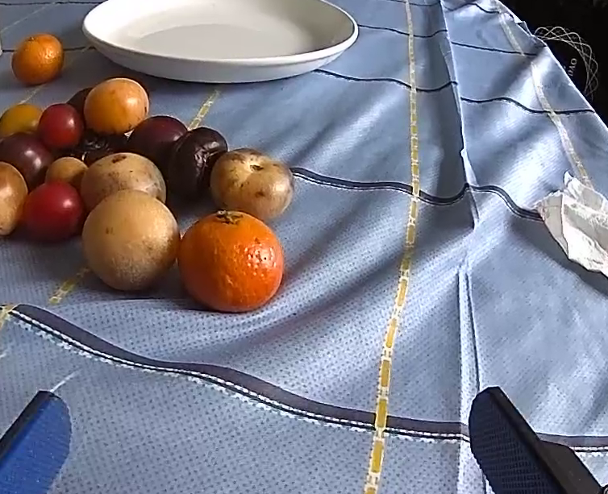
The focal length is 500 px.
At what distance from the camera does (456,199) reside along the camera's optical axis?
0.974ft

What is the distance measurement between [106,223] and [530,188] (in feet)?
0.886

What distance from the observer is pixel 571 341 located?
226mm

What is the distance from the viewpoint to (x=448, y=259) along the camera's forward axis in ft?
0.820

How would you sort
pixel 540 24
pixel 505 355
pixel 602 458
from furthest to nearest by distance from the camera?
pixel 540 24
pixel 505 355
pixel 602 458

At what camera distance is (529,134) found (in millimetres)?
379

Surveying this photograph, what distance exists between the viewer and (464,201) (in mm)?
290

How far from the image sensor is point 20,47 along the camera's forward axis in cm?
35.0

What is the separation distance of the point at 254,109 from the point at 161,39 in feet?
0.549

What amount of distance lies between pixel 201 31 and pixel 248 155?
27.5cm

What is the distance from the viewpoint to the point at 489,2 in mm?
660

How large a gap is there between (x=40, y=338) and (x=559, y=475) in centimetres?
18.1

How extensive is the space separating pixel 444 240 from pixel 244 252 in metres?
0.115

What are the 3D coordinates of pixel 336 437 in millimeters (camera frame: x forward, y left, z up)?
(174, -13, -70)

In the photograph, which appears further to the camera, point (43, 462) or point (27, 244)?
point (27, 244)

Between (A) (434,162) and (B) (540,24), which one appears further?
(B) (540,24)

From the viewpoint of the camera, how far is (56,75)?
0.385m

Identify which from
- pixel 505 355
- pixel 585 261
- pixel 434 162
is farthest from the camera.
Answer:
pixel 434 162

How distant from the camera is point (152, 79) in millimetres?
383

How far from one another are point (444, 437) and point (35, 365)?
0.161m

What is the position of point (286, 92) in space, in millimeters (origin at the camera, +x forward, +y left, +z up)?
(386, 13, 124)

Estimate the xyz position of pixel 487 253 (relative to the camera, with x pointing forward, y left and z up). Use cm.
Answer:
(27.0, -10.4, -0.3)
